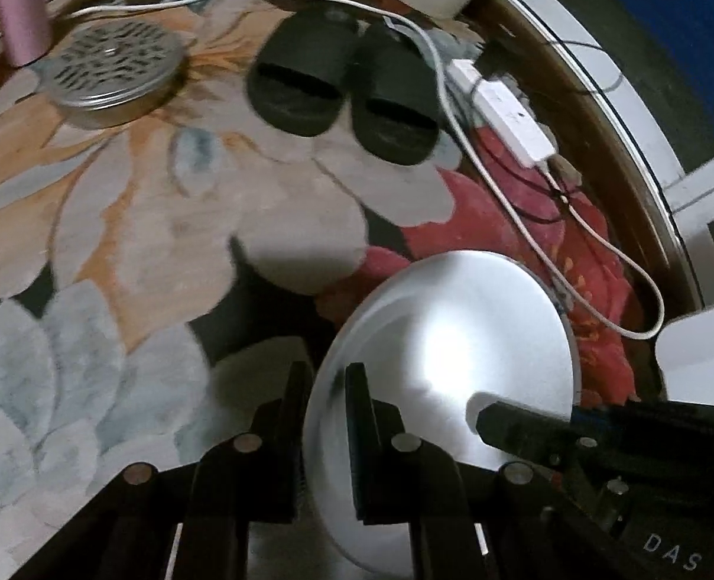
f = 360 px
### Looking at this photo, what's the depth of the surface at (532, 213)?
411 mm

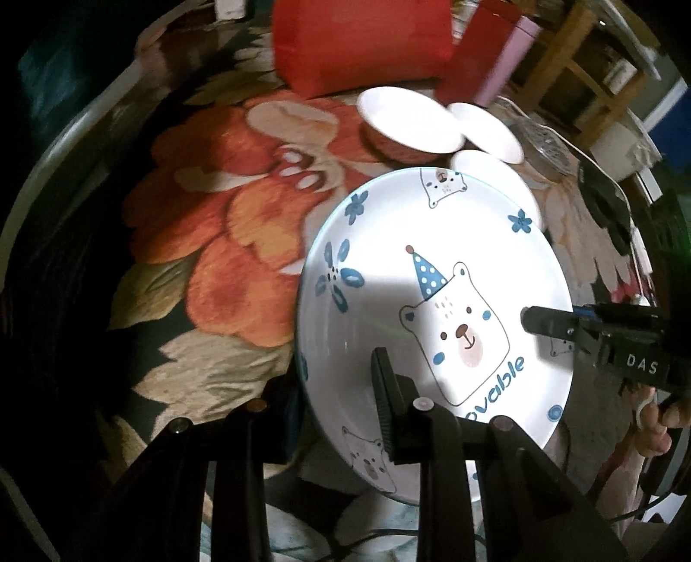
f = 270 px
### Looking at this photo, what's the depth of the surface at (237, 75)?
280 mm

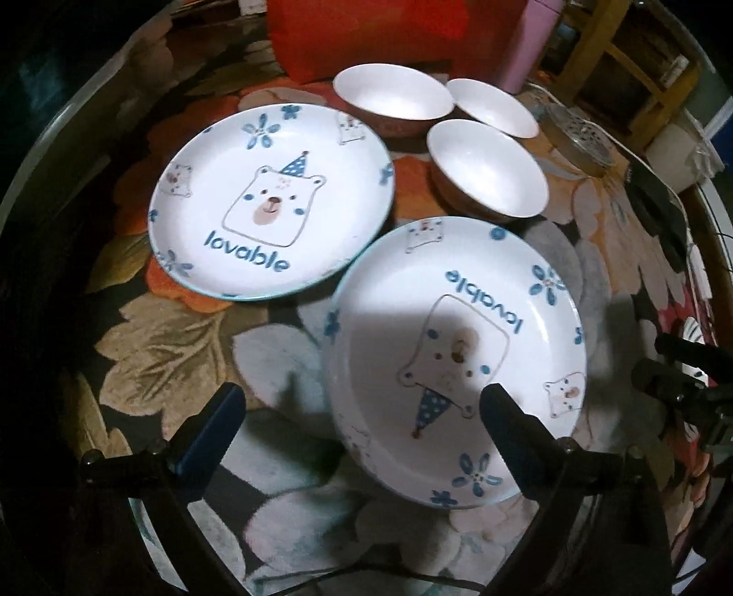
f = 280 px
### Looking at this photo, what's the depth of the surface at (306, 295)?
190 mm

